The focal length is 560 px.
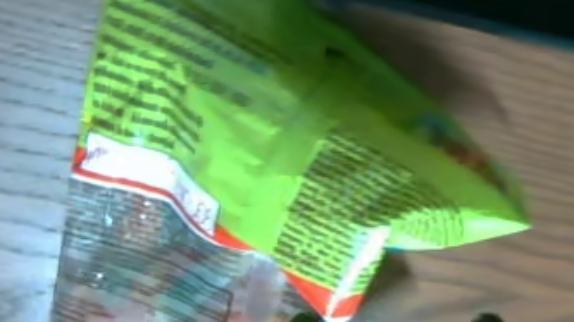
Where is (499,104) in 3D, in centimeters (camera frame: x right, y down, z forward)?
(7.8, -2.1, 19.6)

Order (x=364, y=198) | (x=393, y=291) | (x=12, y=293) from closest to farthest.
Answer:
(x=364, y=198), (x=12, y=293), (x=393, y=291)

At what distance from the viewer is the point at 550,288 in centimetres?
23.2

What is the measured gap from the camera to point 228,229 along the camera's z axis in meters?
0.161

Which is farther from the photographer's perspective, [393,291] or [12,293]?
[393,291]

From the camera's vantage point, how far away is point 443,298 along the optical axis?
0.226 meters

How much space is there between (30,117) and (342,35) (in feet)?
0.313

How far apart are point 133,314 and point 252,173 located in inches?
2.85

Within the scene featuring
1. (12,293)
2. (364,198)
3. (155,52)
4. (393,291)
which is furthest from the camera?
(393,291)

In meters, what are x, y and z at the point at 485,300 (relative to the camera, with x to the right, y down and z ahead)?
(0.084, 0.060, 0.229)

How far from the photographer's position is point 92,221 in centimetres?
18.4

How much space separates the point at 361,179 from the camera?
140mm

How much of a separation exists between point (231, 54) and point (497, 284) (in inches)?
5.84

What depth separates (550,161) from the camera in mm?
208

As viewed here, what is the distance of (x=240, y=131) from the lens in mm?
154

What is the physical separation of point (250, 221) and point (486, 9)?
0.345 ft

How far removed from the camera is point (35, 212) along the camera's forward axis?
190 mm

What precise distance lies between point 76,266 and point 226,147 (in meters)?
0.070

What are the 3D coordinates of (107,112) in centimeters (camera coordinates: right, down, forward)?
(-4.9, -1.4, 16.9)

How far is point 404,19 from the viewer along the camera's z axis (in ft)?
0.593

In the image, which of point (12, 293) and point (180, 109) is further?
point (12, 293)

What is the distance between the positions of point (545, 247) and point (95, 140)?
17.6 cm
